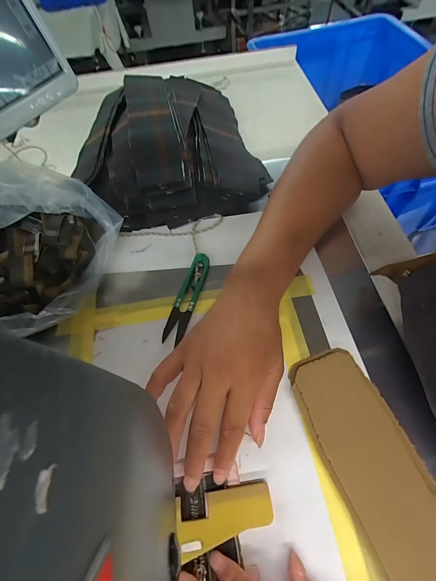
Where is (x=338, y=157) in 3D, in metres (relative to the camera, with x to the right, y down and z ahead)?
(0.126, -0.139, 0.295)

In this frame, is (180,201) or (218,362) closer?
(218,362)

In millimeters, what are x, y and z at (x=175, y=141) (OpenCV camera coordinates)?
(-52, -185, 350)

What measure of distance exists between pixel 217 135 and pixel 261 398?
34.3 centimetres

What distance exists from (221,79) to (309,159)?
15.47 inches

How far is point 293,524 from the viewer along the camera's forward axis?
0.210 m

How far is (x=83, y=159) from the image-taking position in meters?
0.424

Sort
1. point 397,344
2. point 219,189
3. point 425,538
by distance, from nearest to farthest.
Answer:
point 425,538, point 397,344, point 219,189

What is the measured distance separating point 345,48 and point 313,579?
101.6cm

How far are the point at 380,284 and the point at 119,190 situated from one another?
31.9 cm

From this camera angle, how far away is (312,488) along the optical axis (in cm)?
21.9

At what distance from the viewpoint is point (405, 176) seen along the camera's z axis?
28.6 centimetres

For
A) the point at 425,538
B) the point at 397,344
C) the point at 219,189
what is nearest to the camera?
the point at 425,538

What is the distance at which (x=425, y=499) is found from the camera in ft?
0.676

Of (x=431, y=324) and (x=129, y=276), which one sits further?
(x=129, y=276)

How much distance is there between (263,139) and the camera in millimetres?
444

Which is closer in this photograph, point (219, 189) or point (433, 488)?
point (433, 488)

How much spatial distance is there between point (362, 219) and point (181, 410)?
0.313 metres

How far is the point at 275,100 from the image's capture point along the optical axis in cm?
50.1

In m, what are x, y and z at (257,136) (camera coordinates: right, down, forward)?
(0.062, -0.245, 0.448)

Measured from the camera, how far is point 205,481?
0.734ft

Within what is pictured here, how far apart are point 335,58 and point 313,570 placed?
101.3cm

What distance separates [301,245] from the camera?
279mm
